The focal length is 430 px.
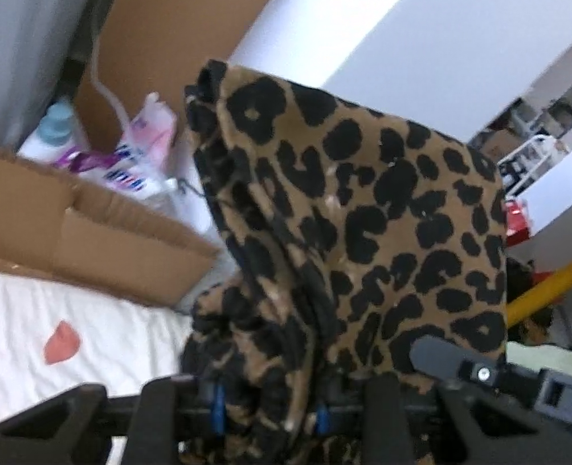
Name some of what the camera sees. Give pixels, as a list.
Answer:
- leopard-print garment (357, 232)

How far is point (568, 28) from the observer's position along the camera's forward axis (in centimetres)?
34.2

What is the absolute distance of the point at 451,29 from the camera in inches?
14.34

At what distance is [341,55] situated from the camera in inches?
15.32

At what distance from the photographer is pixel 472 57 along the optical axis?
38.6 centimetres

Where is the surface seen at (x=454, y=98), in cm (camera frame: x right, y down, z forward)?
(19.0, -14.9, 42.0)

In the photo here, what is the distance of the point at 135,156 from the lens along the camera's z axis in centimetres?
54.7

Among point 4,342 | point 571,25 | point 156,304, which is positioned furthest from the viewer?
point 156,304

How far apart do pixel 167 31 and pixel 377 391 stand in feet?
2.19

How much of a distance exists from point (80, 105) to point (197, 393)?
2.366ft

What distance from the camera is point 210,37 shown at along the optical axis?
2.041ft

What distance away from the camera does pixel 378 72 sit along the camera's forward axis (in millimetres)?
396

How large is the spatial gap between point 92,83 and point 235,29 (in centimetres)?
27.1

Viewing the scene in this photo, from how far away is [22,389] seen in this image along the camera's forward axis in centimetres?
45.0

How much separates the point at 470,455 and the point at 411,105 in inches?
16.39

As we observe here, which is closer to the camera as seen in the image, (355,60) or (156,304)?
(355,60)

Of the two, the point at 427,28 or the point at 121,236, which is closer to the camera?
the point at 427,28

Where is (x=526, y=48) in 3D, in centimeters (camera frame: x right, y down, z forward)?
(26.9, -20.3, 36.9)
